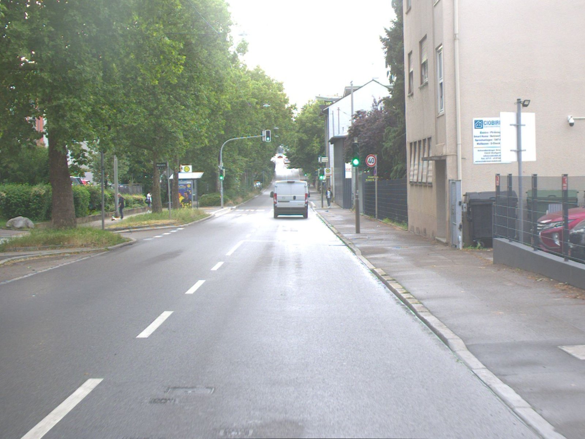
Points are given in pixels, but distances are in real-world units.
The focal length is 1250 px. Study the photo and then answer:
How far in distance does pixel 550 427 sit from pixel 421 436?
2.99 feet

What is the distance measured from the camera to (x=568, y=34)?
108ft

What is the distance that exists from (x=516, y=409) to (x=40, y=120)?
28242mm

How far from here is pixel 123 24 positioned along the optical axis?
38.3 meters

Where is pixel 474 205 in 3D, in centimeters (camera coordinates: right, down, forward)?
(462, -35, 3164)

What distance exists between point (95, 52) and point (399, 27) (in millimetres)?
16300

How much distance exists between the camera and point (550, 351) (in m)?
11.9

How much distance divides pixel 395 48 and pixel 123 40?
13949mm

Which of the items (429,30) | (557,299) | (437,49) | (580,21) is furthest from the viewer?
(429,30)

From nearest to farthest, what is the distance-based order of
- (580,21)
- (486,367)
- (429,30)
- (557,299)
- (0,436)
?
(0,436) → (486,367) → (557,299) → (580,21) → (429,30)

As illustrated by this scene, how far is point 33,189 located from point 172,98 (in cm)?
806

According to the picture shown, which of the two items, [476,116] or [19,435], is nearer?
[19,435]

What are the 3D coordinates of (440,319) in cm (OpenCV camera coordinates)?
(180, 120, 1518)

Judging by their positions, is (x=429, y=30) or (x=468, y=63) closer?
(x=468, y=63)

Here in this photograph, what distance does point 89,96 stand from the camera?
34.1 m

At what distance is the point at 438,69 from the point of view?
128 feet

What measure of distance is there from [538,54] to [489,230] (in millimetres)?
4864

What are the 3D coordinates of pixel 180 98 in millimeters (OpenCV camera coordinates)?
(-5342, -5736, 60050)

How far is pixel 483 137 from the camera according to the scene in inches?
1298

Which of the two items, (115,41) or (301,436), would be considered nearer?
(301,436)

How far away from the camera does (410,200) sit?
162 feet

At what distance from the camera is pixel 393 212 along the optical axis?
58586 millimetres

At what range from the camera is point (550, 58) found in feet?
108
